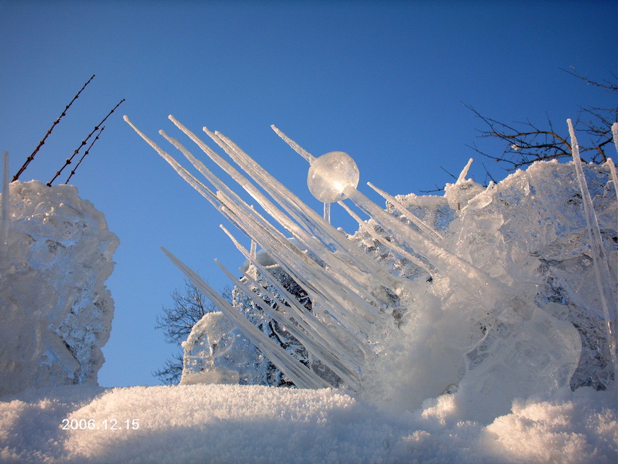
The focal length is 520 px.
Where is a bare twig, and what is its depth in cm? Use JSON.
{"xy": [49, 132], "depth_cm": 106.8}
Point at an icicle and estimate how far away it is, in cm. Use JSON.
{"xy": [307, 218], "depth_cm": 96.9}
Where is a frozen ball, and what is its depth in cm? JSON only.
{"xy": [332, 176], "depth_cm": 94.0}
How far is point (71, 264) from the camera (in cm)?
108.6
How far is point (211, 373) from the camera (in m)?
1.351
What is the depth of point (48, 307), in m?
1.030
